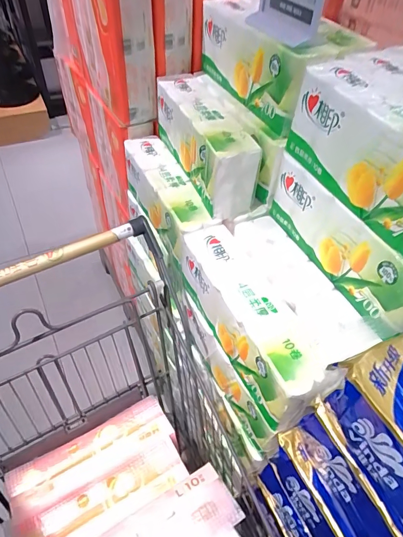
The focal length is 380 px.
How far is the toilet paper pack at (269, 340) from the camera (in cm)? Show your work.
Opposite edges: (184, 234), (291, 422)
Real size: about 38.5 cm
Size in the image = sqrt((291 - 184)^2 + (422 - 234)^2) = 216 px
Distance from the camera = focal length * real size / size in the image = 380 * 38.5 / 216 = 67.7 cm
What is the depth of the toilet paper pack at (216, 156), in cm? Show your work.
Opposite edges: (162, 78), (248, 212)
Real size: about 34.0 cm
Size in the image = sqrt((248 - 162)^2 + (212 - 78)^2) = 159 px
Distance from the camera = focal length * real size / size in the image = 380 * 34.0 / 159 = 81.3 cm
